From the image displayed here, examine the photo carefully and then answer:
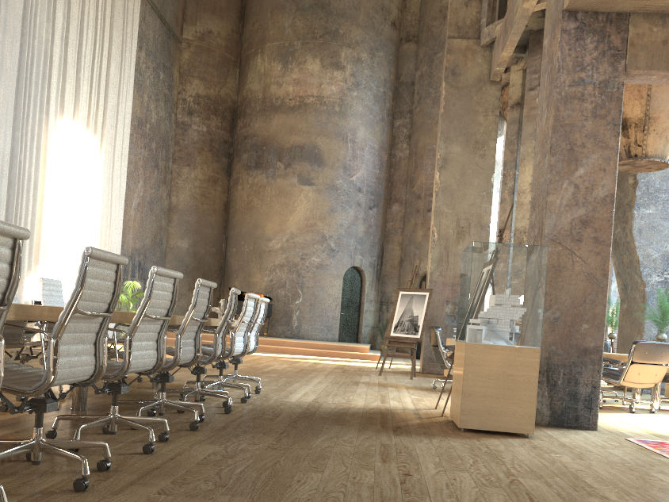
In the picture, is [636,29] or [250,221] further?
[250,221]

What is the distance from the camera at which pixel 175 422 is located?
4.85 m

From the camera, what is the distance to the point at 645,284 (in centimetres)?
1278

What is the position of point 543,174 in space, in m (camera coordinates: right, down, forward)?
(2.00, -0.72, 6.87)

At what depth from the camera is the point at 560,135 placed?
263 inches

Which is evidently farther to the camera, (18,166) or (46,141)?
(46,141)

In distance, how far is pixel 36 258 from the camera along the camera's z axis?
1267 centimetres

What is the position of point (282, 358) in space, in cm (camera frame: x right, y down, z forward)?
(-112, 231, 1481)

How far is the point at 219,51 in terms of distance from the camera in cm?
2215

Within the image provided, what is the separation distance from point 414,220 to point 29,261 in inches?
474

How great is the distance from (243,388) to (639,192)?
944 cm

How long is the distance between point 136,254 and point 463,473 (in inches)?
618

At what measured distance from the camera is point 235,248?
21.4 meters

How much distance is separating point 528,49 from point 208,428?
1073 centimetres

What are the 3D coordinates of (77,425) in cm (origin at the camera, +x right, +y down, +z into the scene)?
(-167, 113, 438)

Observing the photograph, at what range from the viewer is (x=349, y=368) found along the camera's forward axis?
13206 mm

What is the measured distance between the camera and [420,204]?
21.3m

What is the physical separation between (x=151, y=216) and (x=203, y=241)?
2429 millimetres

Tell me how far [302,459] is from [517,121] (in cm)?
1217

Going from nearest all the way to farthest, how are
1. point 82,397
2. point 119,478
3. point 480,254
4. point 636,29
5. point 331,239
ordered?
point 119,478 → point 82,397 → point 636,29 → point 331,239 → point 480,254

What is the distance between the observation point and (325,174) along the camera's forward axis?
20.6m

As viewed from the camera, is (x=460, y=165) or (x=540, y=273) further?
(x=540, y=273)

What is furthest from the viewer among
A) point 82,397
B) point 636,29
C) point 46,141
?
point 46,141
